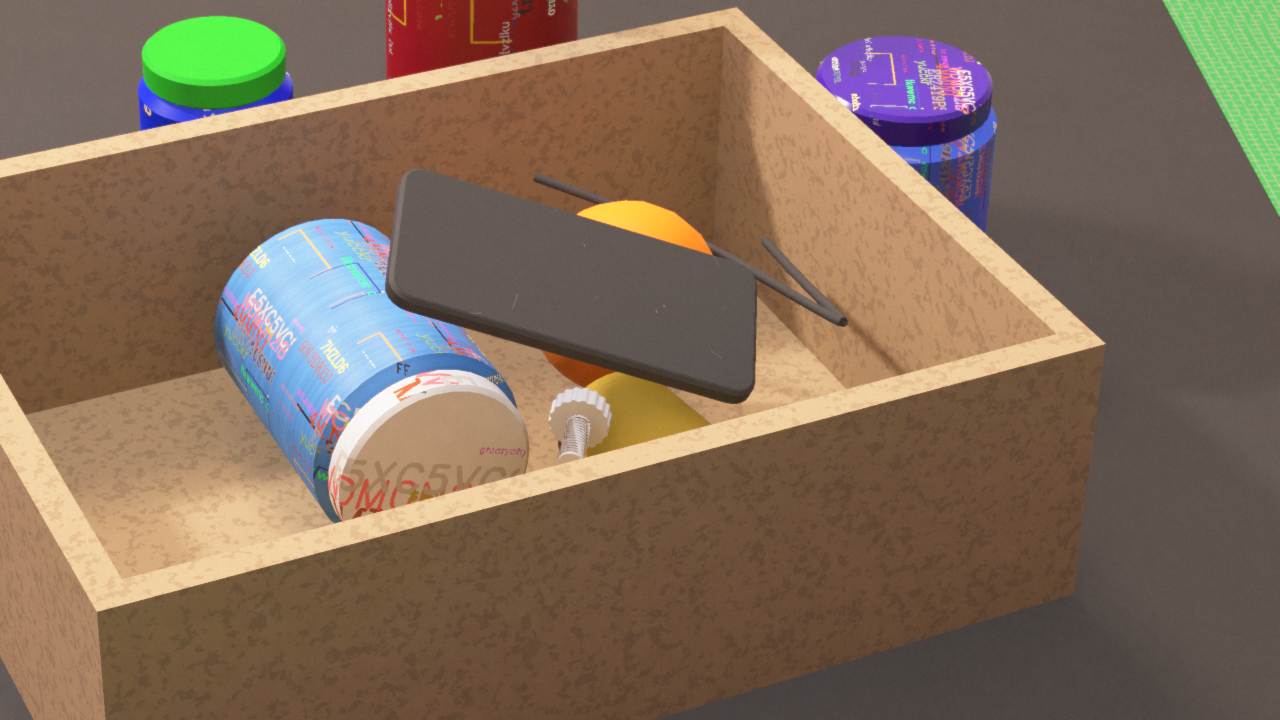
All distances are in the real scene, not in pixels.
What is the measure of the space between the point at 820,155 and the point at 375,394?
241mm

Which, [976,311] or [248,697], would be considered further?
[976,311]

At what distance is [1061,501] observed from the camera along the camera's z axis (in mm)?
1279

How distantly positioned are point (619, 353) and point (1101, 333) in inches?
11.71

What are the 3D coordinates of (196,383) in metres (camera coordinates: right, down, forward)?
(-0.191, 0.010, 1.412)

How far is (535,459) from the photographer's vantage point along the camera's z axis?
137.2 centimetres

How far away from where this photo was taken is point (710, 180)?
1493mm

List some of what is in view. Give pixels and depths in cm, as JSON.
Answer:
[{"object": "bolt", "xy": [578, 422], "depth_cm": 127.6}]

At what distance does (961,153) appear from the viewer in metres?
1.41

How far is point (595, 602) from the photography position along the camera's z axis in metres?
1.19

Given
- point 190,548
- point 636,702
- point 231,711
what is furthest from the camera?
point 190,548

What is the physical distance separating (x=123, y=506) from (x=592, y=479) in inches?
10.31

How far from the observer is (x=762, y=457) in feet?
3.91

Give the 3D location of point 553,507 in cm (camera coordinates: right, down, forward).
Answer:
(-3.1, 5.2, 115.9)

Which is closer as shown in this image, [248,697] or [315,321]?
[248,697]

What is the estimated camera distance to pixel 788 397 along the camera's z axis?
1416mm

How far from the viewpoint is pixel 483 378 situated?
1.28 meters

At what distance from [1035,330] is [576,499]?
0.21 metres
